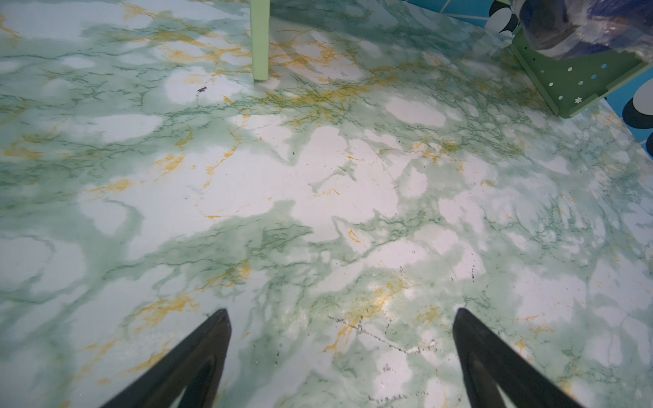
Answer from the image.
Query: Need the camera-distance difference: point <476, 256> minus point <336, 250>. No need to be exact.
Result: about 4 centimeters
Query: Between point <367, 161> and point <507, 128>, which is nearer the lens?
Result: point <367, 161>
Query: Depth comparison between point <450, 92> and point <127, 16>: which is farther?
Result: point <450, 92>
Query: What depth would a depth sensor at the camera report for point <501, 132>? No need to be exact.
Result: about 32 centimeters
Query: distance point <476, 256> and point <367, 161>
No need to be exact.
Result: about 13 centimeters
